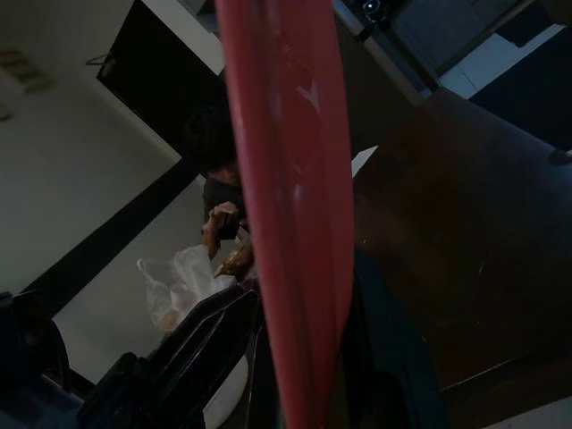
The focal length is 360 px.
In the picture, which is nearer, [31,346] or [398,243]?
[31,346]

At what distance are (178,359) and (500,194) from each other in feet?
1.156

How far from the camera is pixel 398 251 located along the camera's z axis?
44.2 centimetres

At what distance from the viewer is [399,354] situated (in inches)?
2.57

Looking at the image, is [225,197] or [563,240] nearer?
[563,240]

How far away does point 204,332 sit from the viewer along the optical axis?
0.482ft

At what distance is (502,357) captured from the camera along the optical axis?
0.798 feet

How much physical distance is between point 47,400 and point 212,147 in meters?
0.848

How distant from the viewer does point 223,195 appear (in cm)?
105.9

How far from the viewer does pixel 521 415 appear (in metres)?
0.212

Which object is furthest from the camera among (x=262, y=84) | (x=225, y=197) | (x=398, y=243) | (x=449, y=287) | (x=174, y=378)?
(x=225, y=197)

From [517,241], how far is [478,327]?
0.277 feet

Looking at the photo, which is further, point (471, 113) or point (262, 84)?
point (471, 113)

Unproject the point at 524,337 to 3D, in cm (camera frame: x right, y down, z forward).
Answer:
(16.0, 8.7, 24.2)

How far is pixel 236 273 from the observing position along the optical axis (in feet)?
3.105

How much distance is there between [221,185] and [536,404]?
0.928m

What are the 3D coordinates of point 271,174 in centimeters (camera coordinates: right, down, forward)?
(-0.3, -0.6, 6.1)

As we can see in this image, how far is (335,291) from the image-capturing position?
69 mm

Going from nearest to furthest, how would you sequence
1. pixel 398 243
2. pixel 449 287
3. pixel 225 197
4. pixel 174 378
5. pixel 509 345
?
pixel 174 378, pixel 509 345, pixel 449 287, pixel 398 243, pixel 225 197

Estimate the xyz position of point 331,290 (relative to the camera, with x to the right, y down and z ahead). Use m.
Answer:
(0.008, 0.015, 0.067)

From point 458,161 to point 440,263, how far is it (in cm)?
18.7

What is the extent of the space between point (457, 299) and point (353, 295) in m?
0.276

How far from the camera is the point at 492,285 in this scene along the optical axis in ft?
0.957
